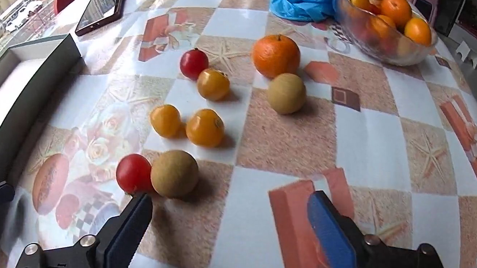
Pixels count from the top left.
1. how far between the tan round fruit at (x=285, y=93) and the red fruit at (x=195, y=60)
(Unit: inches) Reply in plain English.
2.9 inches or so.
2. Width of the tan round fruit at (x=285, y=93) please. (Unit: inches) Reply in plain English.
1.1 inches or so.
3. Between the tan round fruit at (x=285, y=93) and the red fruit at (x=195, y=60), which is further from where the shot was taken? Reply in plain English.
I think the red fruit.
